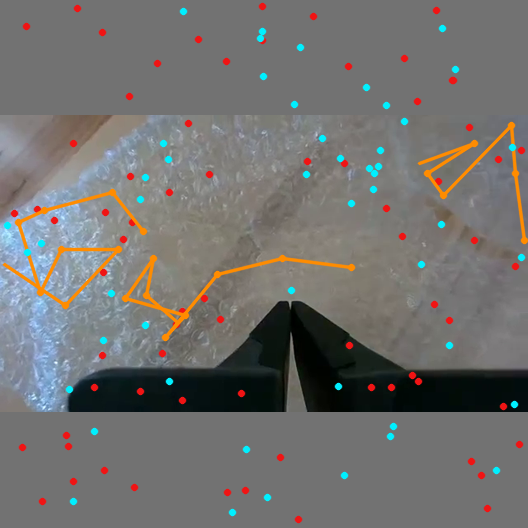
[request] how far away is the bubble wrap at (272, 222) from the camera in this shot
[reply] 15.3 centimeters
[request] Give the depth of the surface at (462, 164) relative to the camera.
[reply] 17.0 centimeters
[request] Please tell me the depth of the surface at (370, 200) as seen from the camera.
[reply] 16.1 centimeters
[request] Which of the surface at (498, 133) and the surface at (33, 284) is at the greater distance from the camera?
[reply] the surface at (498, 133)
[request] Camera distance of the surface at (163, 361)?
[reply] 13.6 centimeters
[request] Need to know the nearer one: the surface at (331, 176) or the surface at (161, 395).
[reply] the surface at (161, 395)
